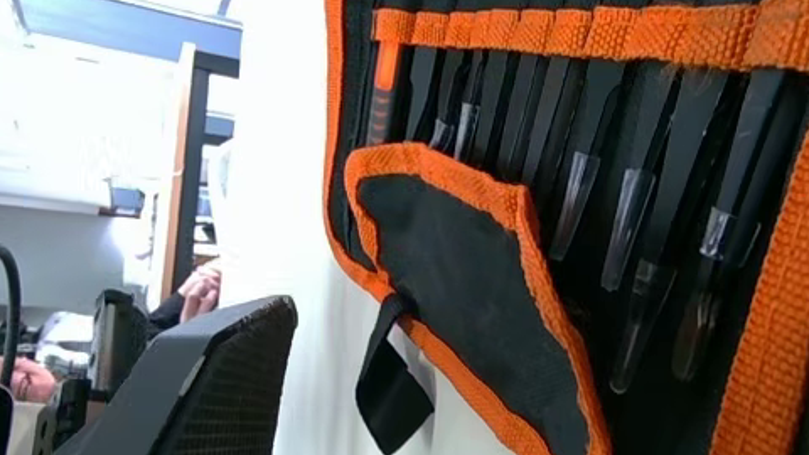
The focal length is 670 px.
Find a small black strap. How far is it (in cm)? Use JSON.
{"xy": [393, 401], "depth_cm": 20.7}
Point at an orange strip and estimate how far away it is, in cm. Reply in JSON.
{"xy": [782, 31], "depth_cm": 8.4}
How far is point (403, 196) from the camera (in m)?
0.195
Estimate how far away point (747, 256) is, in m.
0.092
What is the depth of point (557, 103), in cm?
13.1
